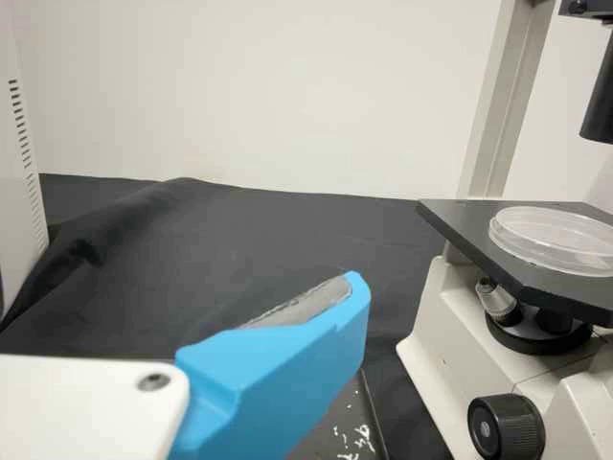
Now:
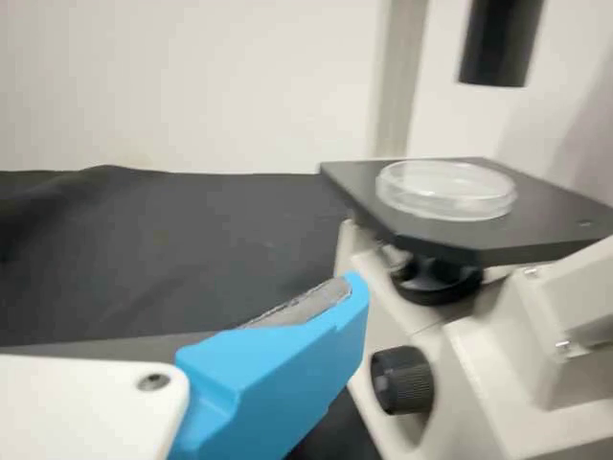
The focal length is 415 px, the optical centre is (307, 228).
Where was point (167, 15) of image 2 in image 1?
[255, 43]
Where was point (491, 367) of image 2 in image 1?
[610, 427]
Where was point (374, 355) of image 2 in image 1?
[474, 399]
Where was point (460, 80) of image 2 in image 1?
[581, 135]
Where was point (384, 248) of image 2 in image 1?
[487, 292]
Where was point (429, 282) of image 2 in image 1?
[532, 330]
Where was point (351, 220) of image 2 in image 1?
[442, 257]
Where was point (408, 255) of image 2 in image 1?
[512, 301]
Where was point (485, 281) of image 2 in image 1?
[591, 335]
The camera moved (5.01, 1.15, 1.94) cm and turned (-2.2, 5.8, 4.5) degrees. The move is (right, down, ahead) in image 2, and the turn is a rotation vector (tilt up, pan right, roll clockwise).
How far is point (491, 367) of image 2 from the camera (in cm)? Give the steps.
Same point in image 1: (610, 427)
Lens distortion: small
With the camera's turn undone = (610, 427) rotated by (2.2, -5.8, -4.5) degrees = (558, 375)
Parallax in x = 558 - 491 = 67 px
Pixels from centre = 558 - 307 = 251 px
Depth = (focal length × move right - pixels from centre × move ahead) / parallax = (415 × 5.01 - 251 × 1.94) / 67 = (2079.15 - 486.94) / 67 = 1592.21 / 67 = 23.8 cm
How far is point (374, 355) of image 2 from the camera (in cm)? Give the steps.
Same point in image 1: (474, 399)
Lens distortion: small
With the camera's turn undone = (474, 399) rotated by (2.2, -5.8, -4.5) degrees = (437, 364)
Parallax in x = 437 - 374 = 63 px
Pixels from centre = 437 - 307 = 130 px
Depth = (focal length × move right - pixels from centre × move ahead) / parallax = (415 × 5.01 - 130 × 1.94) / 63 = (2079.15 - 252.2) / 63 = 1826.95 / 63 = 29.0 cm
